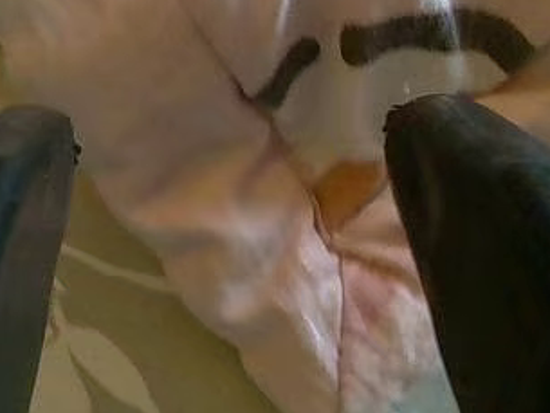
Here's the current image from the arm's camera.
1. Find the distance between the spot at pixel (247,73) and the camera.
6.2 in.
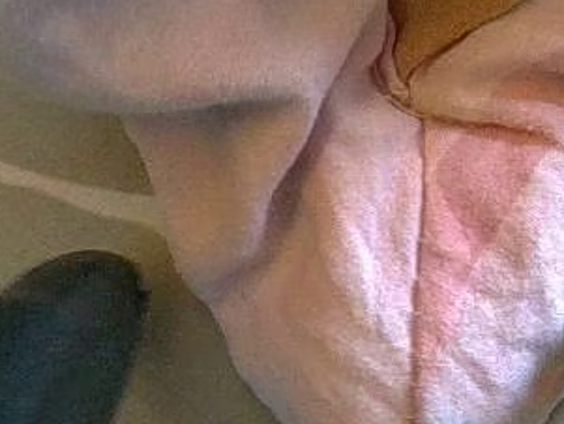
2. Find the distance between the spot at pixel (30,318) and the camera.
3.0 in.
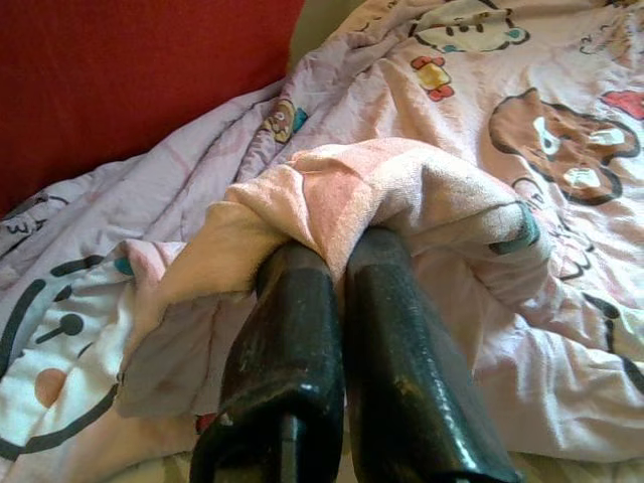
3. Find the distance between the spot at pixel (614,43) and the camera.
27.4 in.
